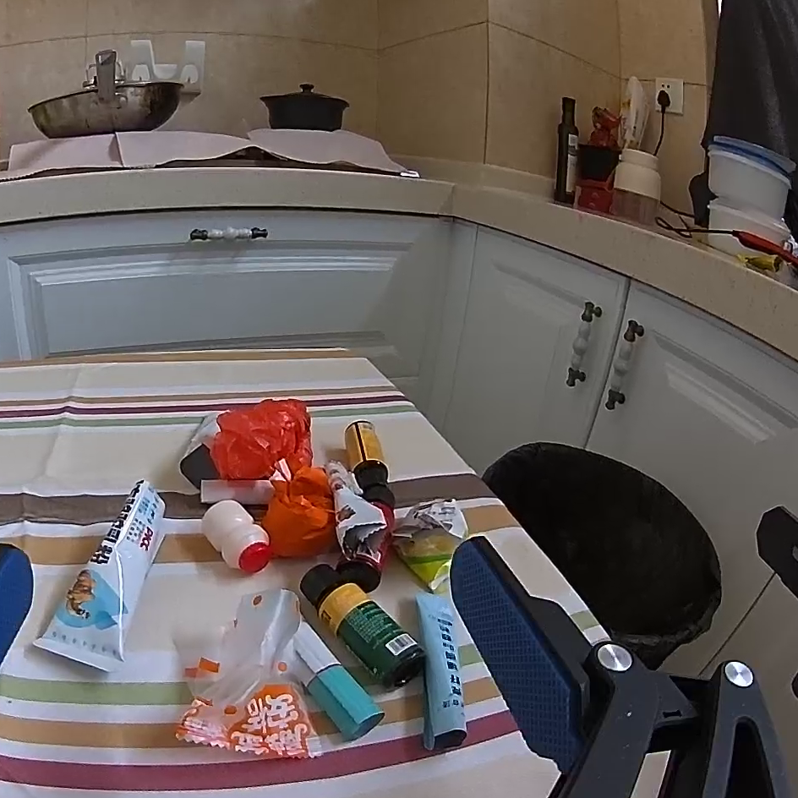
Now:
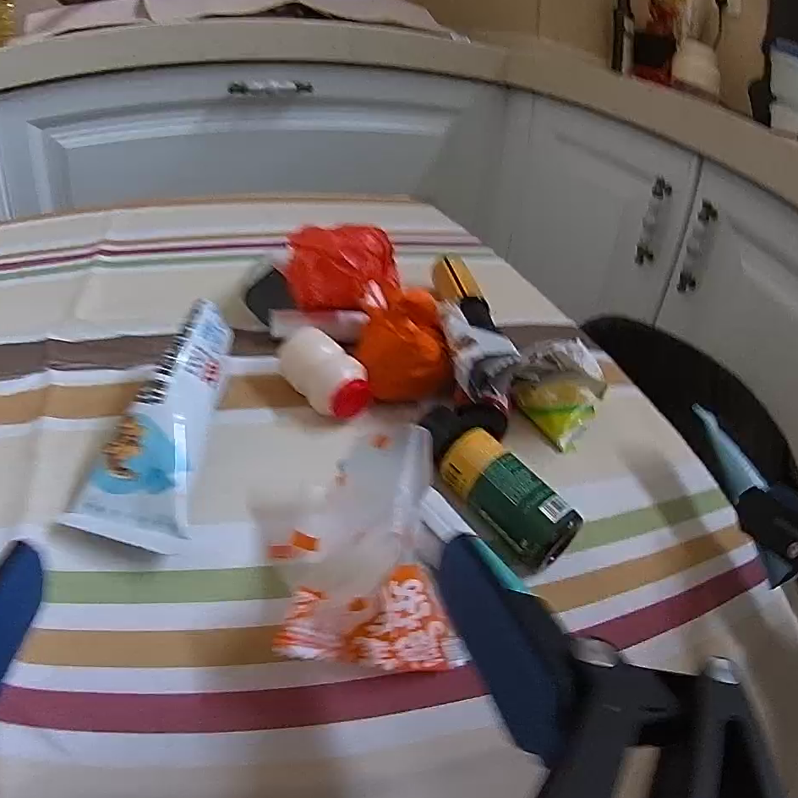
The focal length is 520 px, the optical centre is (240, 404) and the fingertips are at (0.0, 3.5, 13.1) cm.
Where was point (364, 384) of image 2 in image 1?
[265, 546]
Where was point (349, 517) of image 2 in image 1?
[238, 650]
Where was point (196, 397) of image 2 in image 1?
[134, 558]
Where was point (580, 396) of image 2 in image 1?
[454, 546]
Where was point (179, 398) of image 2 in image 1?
[120, 559]
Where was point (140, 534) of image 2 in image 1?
[91, 656]
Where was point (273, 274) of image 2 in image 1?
[202, 449]
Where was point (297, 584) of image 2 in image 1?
[197, 695]
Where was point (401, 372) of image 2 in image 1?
[296, 536]
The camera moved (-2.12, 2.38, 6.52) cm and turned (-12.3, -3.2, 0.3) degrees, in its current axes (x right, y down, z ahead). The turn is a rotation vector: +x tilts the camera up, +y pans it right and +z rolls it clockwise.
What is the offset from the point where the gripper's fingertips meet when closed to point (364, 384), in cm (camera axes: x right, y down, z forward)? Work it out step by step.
Match in image 1: (265, 546)
Lens distortion: small
Without the rotation = (265, 546) rotated by (12.3, 3.2, -0.3) degrees = (293, 431)
Shift in x = 293 - 364 = -71 px
Pixels from centre = 293 - 240 = 53 px
Depth = (focal length * move right - pixels from centre * move ahead) / shift = (520 * (-2.12) - 53 * 6.52) / (-71) = (-1102.4 - 345.56) / (-71) = -1447.96 / (-71) = 20.4 cm
Right of the camera = (x - centre x) * depth / focal length = (364 - 240) * 20.4 / 520 = 4.9 cm
Down from the camera = (y - centre y) * depth / focal length = (384 - 404) * 20.4 / 520 = -0.8 cm
From the fingertips = (right, down, depth) - fingertips = (4.9, -0.8, 20.4) - (0.0, 3.5, 13.1) = (4.9, -4.3, 7.3) cm
Between the fingers? no
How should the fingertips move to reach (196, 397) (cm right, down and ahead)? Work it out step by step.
Match in image 1: (134, 558)
Lens distortion: too large to triangulate
Estimated depth ≈ 18.2 cm
Right of the camera = (x - centre x) * depth / focal length = (196 - 240) * 18.2 / 520 = -1.5 cm
Down from the camera = (y - centre y) * depth / focal length = (397 - 404) * 18.2 / 520 = -0.2 cm
From the fingertips = (right, down, depth) - fingertips = (-1.5, -0.2, 18.2) - (0.0, 3.5, 13.1) = (-1.5, -3.7, 5.1) cm
Between the fingers? no
